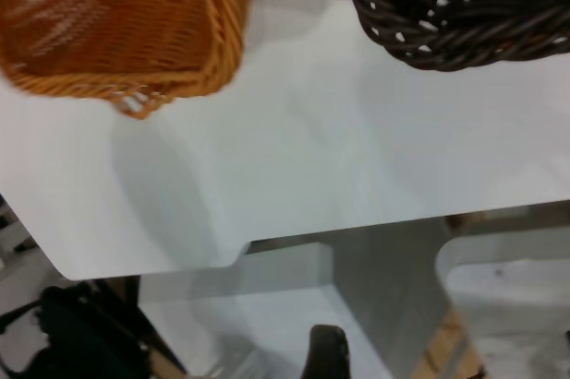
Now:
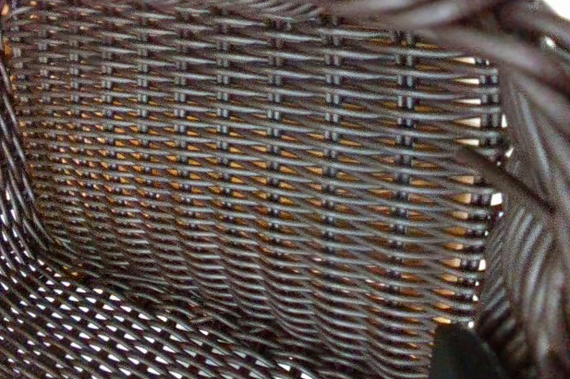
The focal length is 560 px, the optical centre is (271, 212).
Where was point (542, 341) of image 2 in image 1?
moved
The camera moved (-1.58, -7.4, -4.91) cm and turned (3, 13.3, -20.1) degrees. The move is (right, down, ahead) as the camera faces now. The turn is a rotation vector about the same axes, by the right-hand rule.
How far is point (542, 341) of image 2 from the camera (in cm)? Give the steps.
Match in image 1: it moved, so can't triangulate
Estimated depth ≈ 10.8 cm
